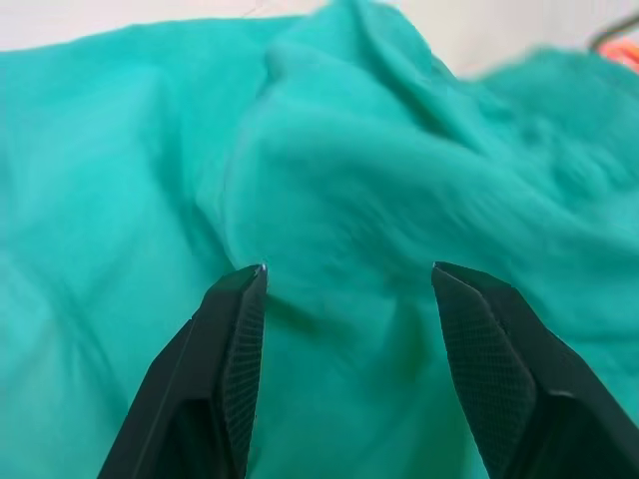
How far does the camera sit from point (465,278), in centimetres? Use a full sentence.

Point (465,278) sits 8.6 cm from the camera.

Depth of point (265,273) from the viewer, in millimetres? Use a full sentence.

Point (265,273) has a depth from the camera of 99 mm.

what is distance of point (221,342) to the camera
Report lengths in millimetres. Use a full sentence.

Along the camera's viewing axis, point (221,342) is 69 mm out.

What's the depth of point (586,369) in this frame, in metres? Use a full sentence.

Relative to the camera, point (586,369) sits at a depth of 0.063 m.

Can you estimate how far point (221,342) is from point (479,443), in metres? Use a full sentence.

A straight line from point (479,443) to point (221,342) would be 0.055 m long.

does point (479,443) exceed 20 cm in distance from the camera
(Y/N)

N.

